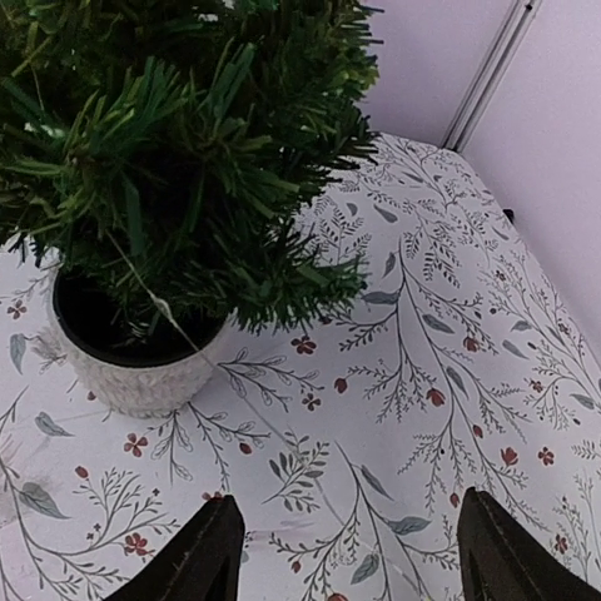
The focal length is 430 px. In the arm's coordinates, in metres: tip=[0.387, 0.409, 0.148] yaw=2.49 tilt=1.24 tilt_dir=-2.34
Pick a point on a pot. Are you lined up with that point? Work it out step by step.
Pot: at (149, 381)
Spot straight below the gripper: (259, 577)
Error right in the picture ≈ -0.069 m
Error up in the picture ≈ 0.074 m
Picture right, in the arm's axes = (cos(yaw), sin(yaw)) = (cos(2.49), sin(2.49)) = (-0.795, 0.606)
Picture up, in the arm's axes = (-sin(yaw), cos(yaw)) = (-0.606, -0.795)
Move = error right × picture right + error up × picture up = -0.069 × (-0.795, 0.606) + 0.074 × (-0.606, -0.795) = (0.010, -0.101) m
New position = tip + move = (0.387, 0.409) + (0.010, -0.101) = (0.397, 0.308) m
Distance to move = √(0.010² + (-0.101)²) = 0.101 m
Lined up (within 0.02 m)? 0.101 ≥ 0.02, so no
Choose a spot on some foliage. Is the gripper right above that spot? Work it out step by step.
Foliage: at (149, 140)
Spot straight below the gripper: (259, 577)
Error right in the picture ≈ -0.060 m
Error up in the picture ≈ 0.045 m
Picture right, in the arm's axes = (cos(yaw), sin(yaw)) = (cos(2.49), sin(2.49)) = (-0.795, 0.606)
Picture up, in the arm's axes = (-sin(yaw), cos(yaw)) = (-0.606, -0.795)
Move = error right × picture right + error up × picture up = -0.060 × (-0.795, 0.606) + 0.045 × (-0.606, -0.795) = (0.020, -0.072) m
New position = tip + move = (0.387, 0.409) + (0.020, -0.072) = (0.407, 0.337) m
Distance to move = √(0.020² + (-0.072)²) = 0.075 m
Lined up (within 0.02 m)? 0.075 ≥ 0.02, so no
